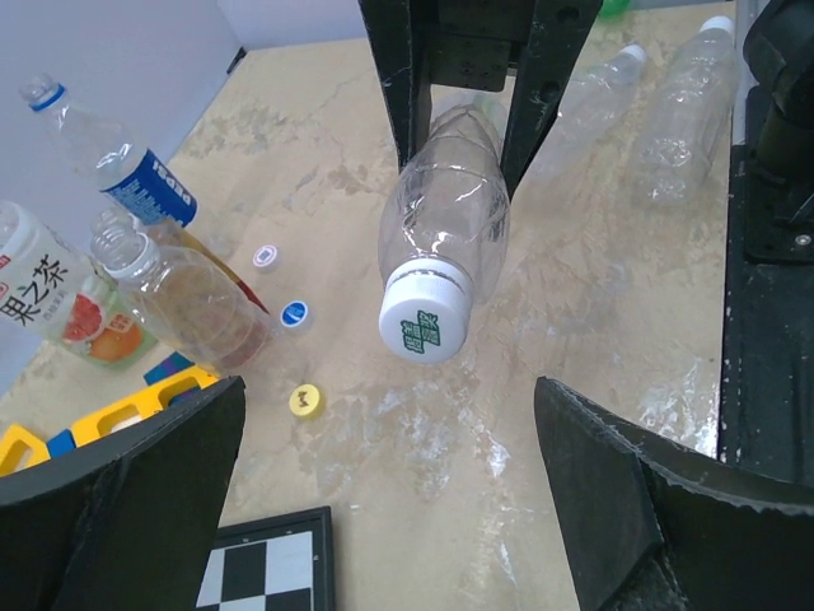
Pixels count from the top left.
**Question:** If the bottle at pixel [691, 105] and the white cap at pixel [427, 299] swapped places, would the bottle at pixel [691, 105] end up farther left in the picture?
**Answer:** yes

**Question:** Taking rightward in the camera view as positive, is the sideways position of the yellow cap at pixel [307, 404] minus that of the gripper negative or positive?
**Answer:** negative

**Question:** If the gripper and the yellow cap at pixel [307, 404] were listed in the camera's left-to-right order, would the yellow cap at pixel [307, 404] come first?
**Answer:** yes

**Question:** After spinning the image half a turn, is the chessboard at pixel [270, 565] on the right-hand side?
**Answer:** yes

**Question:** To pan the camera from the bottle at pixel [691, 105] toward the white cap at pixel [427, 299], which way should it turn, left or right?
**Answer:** left

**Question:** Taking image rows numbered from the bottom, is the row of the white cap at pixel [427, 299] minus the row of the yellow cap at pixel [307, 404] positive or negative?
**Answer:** positive

